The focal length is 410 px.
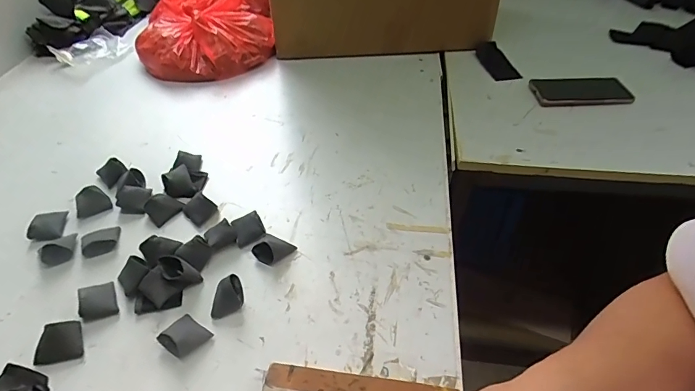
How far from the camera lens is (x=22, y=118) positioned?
28.61 inches

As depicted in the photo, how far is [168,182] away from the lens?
0.56 meters

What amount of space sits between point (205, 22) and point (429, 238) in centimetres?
62.1

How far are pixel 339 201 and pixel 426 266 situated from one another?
150 millimetres

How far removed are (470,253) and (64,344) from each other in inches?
32.82

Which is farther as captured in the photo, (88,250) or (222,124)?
(222,124)

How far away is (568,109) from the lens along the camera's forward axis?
69.5cm

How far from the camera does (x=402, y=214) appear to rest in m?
0.55

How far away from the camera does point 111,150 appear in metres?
0.66

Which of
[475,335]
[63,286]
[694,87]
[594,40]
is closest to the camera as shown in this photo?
[63,286]

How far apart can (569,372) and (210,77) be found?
2.492 ft

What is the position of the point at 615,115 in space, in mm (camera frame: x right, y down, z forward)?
(447, -135, 689)

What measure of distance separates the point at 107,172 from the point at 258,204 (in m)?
0.23

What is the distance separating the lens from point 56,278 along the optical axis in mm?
481

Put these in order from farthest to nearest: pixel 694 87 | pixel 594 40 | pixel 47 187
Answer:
pixel 594 40 → pixel 694 87 → pixel 47 187

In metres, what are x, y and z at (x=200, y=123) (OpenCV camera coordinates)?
(-0.246, -0.120, 0.691)

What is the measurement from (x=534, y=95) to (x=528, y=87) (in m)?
0.04

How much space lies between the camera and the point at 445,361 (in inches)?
15.89

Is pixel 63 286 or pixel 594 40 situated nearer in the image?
pixel 63 286

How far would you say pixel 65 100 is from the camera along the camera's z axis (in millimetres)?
757

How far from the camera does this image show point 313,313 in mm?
446

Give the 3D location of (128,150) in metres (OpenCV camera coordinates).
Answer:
(-0.347, -0.071, 0.652)

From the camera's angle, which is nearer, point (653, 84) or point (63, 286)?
point (63, 286)
